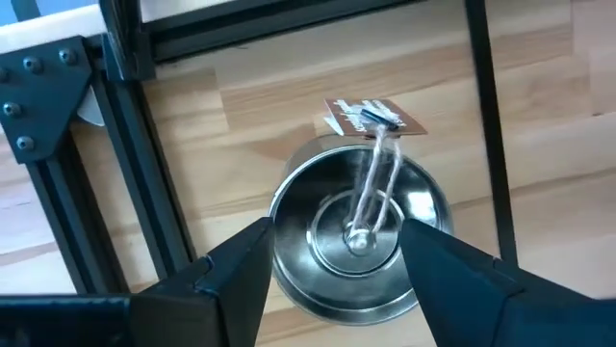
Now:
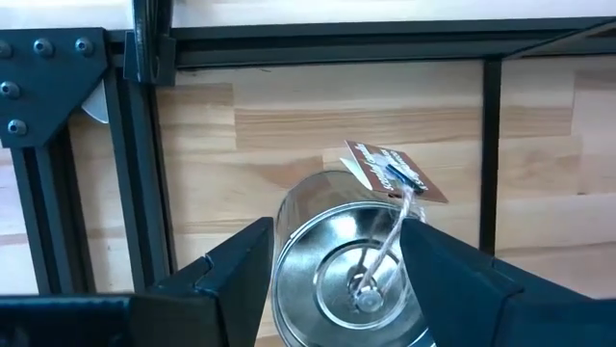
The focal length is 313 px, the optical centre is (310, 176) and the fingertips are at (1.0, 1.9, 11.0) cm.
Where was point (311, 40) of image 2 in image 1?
[279, 6]
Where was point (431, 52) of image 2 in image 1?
out of view
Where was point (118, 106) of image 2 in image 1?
[110, 108]
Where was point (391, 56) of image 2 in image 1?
[364, 7]
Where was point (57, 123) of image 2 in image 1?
[59, 134]
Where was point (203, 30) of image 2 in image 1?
[173, 18]
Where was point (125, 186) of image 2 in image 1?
[132, 184]
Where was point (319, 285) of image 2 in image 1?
[314, 238]
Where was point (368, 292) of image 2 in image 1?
[360, 235]
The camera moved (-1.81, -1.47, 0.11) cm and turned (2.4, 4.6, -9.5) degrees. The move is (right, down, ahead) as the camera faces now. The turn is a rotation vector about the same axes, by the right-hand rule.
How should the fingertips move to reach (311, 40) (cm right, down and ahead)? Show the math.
Same point in image 1: (279, 6)
Lens distortion: small
With the camera's turn undone = (279, 6) rotated by (-2.4, -4.6, 9.5) degrees = (282, 17)
Disparity in x = 282 − 311 = -29 px
Pixels from centre = 282 − 310 = -28 px
Depth = (focal length × move right − pixels from centre × move ahead) ÷ disparity = (313 × (-1.81) − (-28) × 0.11) ÷ (-29) = (-566.53 − (-3.08)) ÷ (-29) = -563.45 ÷ (-29) = 19.4 cm
Right of the camera = (x − centre x) × depth ÷ focal length = (311 − 310) × 19.4 ÷ 313 = 0.1 cm
Down from the camera = (y − centre y) × depth ÷ focal length = (40 − 176) × 19.4 ÷ 313 = -8.4 cm
From the fingertips = (right, down, depth) − fingertips = (0.1, -8.4, 19.4) − (1.0, 1.9, 11.0) = (-0.9, -10.3, 8.4) cm
Between the fingers? no
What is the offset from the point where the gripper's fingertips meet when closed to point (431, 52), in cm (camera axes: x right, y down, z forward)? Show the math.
Same point in image 1: out of view, so can't triangulate
Estimated depth ≈ 20.5 cm
Right of the camera = (x − centre x) × depth ÷ focal length = (431 − 310) × 20.5 ÷ 313 = 7.9 cm
Down from the camera = (y − centre y) × depth ÷ focal length = (52 − 176) × 20.5 ÷ 313 = -8.1 cm
From the fingertips = (right, down, depth) − fingertips = (7.9, -8.1, 20.5) − (1.0, 1.9, 11.0) = (6.9, -10.0, 9.5) cm
Between the fingers? no
